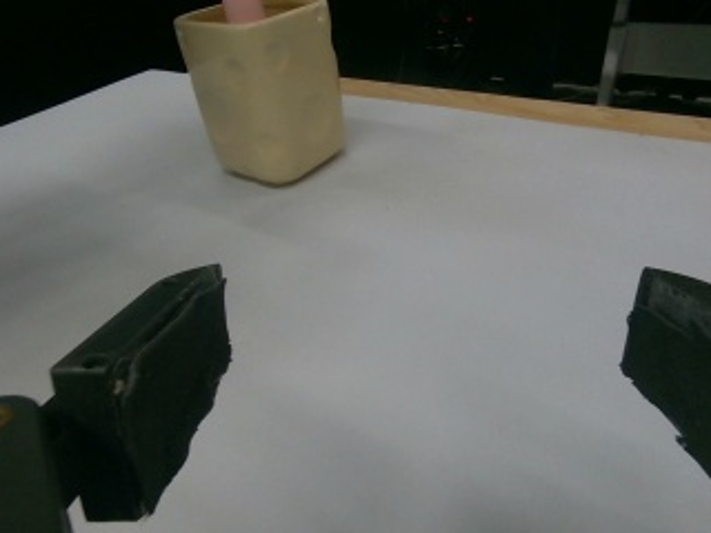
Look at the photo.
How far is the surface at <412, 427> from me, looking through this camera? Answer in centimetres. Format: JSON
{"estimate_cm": 18.9}
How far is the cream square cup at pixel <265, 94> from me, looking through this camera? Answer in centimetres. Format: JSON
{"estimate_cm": 30.9}
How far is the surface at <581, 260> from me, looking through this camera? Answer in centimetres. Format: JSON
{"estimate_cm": 25.2}
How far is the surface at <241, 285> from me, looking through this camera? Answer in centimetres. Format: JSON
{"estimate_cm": 27.3}
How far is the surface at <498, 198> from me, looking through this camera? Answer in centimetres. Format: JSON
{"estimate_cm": 31.0}
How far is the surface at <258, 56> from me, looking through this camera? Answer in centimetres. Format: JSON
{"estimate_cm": 29.6}
